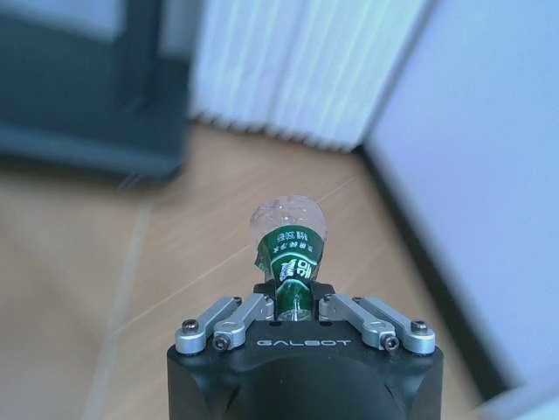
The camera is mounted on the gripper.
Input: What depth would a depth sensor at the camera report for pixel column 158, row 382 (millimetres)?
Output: 378 mm.
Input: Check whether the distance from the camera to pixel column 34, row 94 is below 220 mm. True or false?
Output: False.
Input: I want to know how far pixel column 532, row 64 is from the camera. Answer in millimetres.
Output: 497 mm.
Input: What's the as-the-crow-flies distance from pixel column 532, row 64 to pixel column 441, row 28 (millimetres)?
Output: 230 mm.
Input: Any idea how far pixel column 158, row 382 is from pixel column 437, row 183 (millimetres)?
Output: 557 mm.
